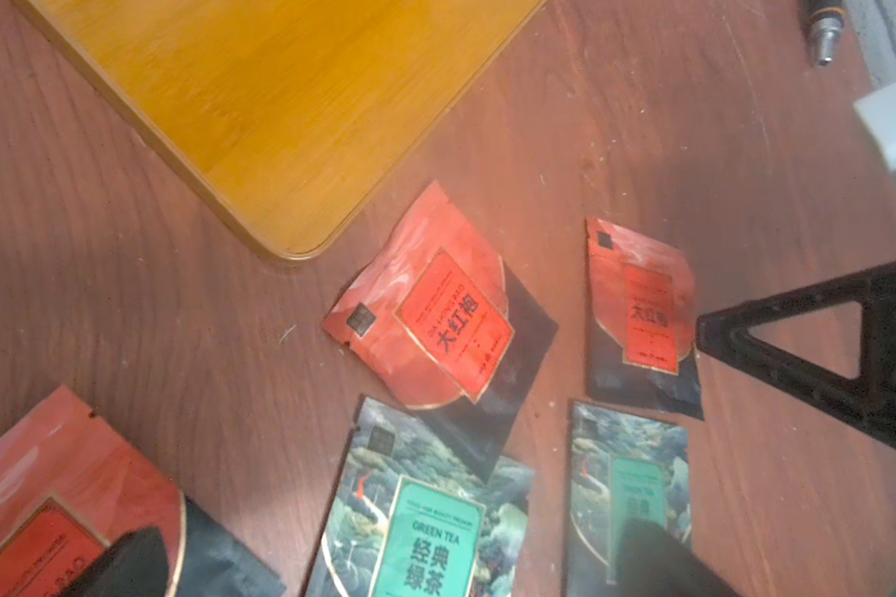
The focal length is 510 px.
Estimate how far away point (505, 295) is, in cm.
22.9
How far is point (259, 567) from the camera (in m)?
0.159
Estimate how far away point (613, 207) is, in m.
0.278
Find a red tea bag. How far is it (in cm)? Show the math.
Position in the image: (439, 316)
Edge pixels: (378, 254), (525, 396)
Size in the image = √((525 − 378)² + (396 − 254)²) = 204 px
Actual size ≈ 8.8 cm
Distance from the camera = focal length × actual size ÷ size in the image = 510 × 8.8 ÷ 204 = 22.0 cm
